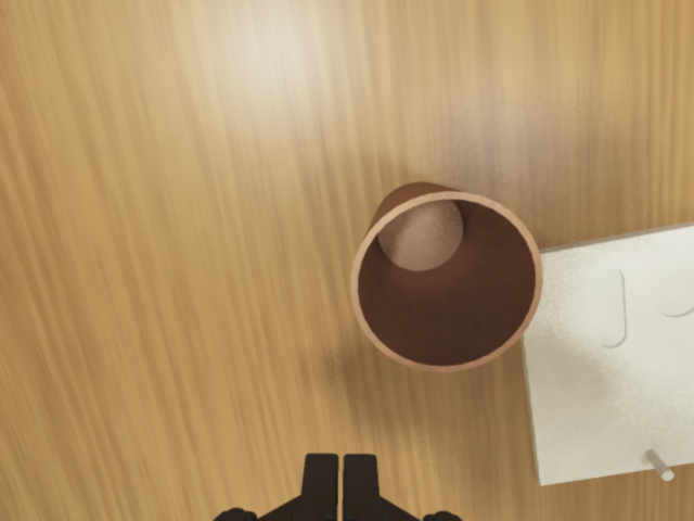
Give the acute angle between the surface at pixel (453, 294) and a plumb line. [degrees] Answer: 7°
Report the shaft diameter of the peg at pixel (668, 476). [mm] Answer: 7 millimetres
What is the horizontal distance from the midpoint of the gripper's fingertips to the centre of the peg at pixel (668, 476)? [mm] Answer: 240 millimetres
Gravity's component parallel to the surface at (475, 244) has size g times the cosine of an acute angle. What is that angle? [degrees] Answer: 7°
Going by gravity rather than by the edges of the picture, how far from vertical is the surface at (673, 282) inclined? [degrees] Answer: 90°
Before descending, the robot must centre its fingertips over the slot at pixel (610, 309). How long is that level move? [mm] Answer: 162 millimetres
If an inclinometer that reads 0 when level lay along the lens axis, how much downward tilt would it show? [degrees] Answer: 73°
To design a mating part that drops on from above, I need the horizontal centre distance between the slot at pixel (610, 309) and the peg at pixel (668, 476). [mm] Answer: 111 millimetres
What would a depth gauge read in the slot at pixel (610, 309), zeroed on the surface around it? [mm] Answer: 3 millimetres
